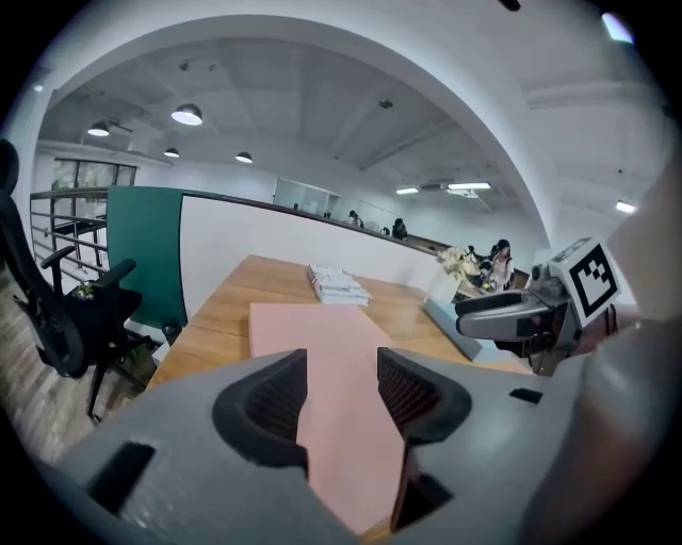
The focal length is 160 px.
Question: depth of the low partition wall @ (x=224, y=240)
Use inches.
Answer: roughly 23.9in

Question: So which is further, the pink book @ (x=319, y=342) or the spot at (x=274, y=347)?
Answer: the pink book @ (x=319, y=342)

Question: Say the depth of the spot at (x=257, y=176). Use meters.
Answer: roughly 4.913m

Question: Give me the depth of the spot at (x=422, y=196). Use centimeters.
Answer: roughly 610.1cm

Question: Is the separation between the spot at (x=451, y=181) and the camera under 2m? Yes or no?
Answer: no

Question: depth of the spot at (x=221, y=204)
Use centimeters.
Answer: roughly 55.1cm

